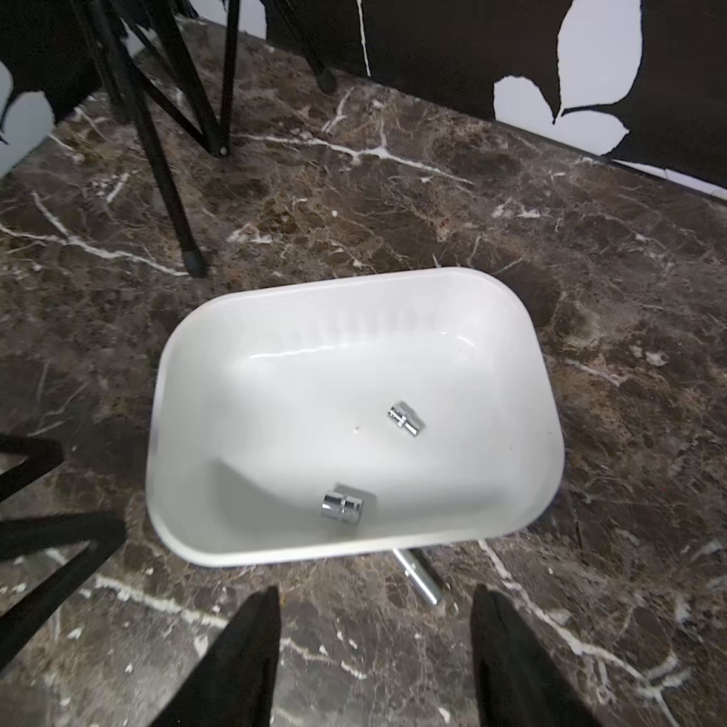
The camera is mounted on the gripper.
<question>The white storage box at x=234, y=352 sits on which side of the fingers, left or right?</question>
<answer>left</answer>
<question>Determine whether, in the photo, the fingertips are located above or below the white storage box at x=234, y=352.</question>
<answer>below</answer>
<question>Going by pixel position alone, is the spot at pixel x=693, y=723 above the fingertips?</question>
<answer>no</answer>
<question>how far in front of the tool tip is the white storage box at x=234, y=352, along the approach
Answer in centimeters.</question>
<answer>22.2 cm</answer>
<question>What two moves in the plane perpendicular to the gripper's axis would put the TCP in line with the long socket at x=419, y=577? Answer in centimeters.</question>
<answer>3.1 cm right / 14.2 cm down</answer>
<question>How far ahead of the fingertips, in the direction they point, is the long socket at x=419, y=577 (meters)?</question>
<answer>0.120 m</answer>
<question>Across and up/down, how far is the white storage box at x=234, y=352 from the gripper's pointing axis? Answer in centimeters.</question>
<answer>10.6 cm left / 4.0 cm down</answer>
